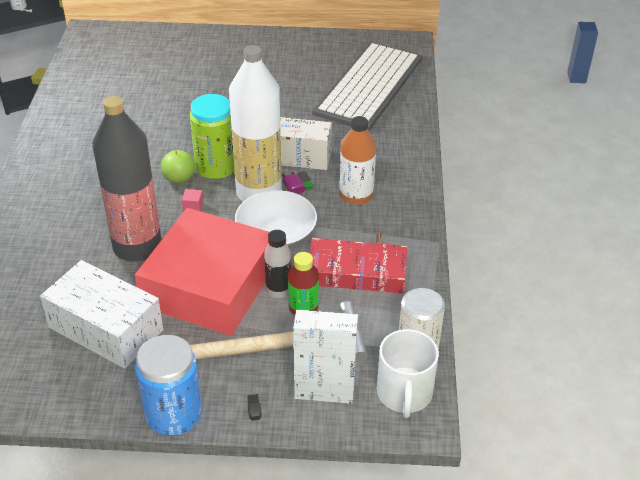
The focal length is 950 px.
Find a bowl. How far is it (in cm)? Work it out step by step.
Pixel: (279, 214)
Opposite edges: (247, 199), (312, 228)
Apparent size = sqrt((312 - 247)^2 + (228 - 199)^2) = 71 px
Real size: about 13.5 cm
Depth = focal length * real size / apparent size = 950 * 13.5 / 71 = 180.6 cm
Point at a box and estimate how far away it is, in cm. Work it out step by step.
Pixel: (102, 313)
Opposite edges: (83, 345), (119, 279)
Apparent size = sqrt((119 - 83)^2 + (345 - 279)^2) = 75 px
Real size: about 11.9 cm
Depth = focal length * real size / apparent size = 950 * 11.9 / 75 = 150.7 cm
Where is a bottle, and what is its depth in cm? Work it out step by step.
Pixel: (255, 127)
Opposite edges: (231, 124), (279, 120)
Apparent size = sqrt((279 - 231)^2 + (124 - 120)^2) = 48 px
Real size: about 8.5 cm
Depth = focal length * real size / apparent size = 950 * 8.5 / 48 = 168.2 cm
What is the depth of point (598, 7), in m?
3.669
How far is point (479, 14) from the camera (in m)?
3.623
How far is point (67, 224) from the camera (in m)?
1.746
